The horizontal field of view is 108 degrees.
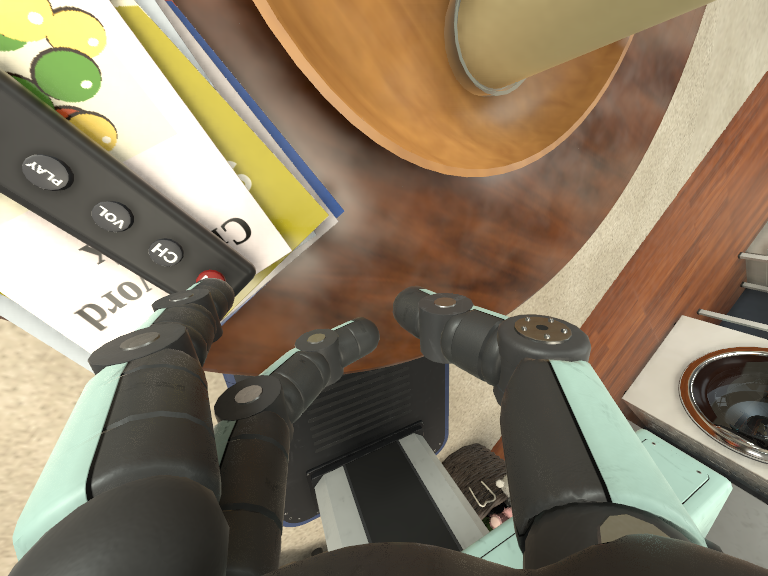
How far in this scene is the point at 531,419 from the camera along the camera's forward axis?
0.06m

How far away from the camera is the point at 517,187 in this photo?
320 millimetres

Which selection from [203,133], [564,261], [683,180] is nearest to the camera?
[203,133]

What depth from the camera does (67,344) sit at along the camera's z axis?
18.0cm

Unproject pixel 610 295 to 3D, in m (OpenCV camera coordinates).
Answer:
(1.172, 0.039, 1.442)

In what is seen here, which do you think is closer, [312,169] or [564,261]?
[312,169]

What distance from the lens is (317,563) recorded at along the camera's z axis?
32mm

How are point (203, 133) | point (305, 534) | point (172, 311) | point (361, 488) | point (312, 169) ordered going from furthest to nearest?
1. point (305, 534)
2. point (361, 488)
3. point (312, 169)
4. point (203, 133)
5. point (172, 311)

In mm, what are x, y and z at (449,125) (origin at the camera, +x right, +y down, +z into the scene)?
(58, -145, 248)

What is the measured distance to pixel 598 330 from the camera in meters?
1.50

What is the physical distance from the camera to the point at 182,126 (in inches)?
6.39

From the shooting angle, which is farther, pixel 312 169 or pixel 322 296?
pixel 322 296

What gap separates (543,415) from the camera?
0.06 m

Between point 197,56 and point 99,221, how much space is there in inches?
4.52

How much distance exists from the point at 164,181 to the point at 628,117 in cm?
51.4

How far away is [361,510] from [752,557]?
2059mm

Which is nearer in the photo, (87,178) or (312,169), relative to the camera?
(87,178)

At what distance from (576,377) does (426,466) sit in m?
0.67

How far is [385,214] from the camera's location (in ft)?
0.86

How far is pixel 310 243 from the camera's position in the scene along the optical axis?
0.759 ft

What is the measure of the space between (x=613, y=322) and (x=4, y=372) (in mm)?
2258

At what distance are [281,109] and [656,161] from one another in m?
1.73

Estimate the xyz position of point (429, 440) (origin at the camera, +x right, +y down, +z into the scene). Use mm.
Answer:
(127, 424, 775)
